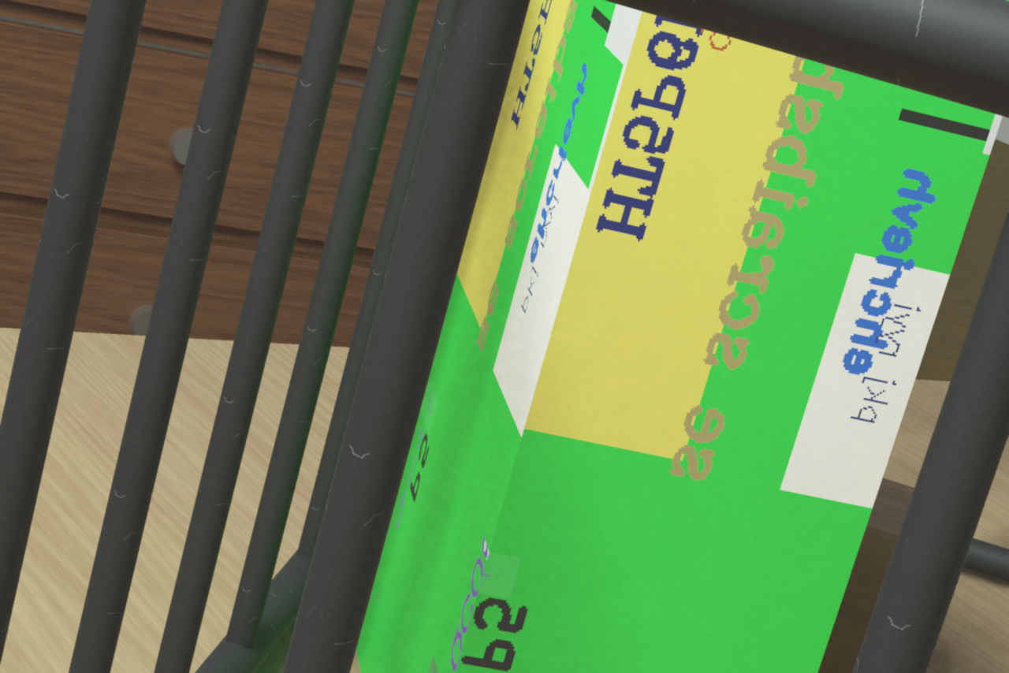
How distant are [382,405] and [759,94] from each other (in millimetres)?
164

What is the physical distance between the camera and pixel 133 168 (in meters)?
1.588

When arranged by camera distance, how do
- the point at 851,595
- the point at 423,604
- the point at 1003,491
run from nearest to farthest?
the point at 423,604 → the point at 851,595 → the point at 1003,491

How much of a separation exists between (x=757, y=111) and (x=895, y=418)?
0.057 m

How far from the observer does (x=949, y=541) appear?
0.180 metres

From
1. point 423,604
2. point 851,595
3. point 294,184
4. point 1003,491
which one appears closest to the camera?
point 294,184

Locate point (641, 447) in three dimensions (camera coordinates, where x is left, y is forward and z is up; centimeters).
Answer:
(-2.2, 35.2, -1.8)

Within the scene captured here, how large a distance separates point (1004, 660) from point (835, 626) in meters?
0.088

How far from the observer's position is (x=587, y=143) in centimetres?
34.7

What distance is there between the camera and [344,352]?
0.642 meters

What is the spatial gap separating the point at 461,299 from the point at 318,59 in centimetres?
9.2

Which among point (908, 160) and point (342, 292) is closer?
point (908, 160)

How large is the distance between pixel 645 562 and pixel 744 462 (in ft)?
0.075

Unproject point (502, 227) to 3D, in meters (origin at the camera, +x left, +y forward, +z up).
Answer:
(0.000, 0.396, 0.020)

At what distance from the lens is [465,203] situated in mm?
182

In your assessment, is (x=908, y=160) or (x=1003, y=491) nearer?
(x=908, y=160)

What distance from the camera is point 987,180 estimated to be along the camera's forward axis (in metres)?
5.636

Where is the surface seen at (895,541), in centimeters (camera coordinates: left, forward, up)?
(-8.3, 46.8, -4.3)

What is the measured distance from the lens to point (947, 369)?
11.818ft

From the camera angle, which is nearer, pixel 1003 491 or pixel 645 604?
pixel 645 604

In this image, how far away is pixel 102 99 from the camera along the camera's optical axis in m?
0.238

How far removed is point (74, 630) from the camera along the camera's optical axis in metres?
0.428

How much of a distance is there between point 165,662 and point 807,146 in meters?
0.134
